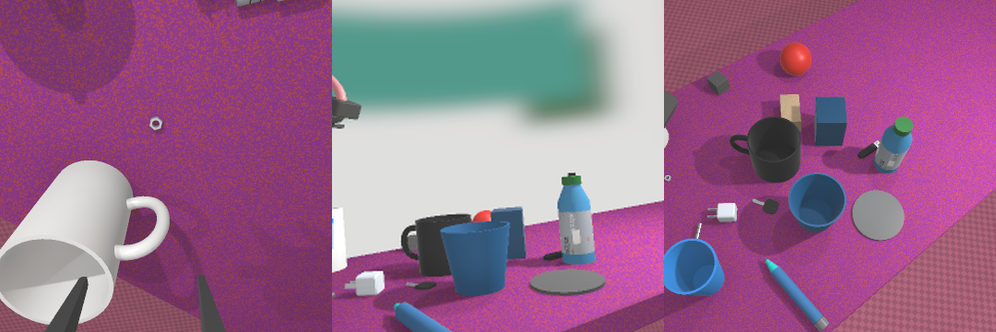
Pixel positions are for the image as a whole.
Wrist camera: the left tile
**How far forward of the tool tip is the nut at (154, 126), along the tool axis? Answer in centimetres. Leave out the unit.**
17.4

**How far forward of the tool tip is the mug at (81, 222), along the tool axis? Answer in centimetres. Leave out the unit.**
8.7

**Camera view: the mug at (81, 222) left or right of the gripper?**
left

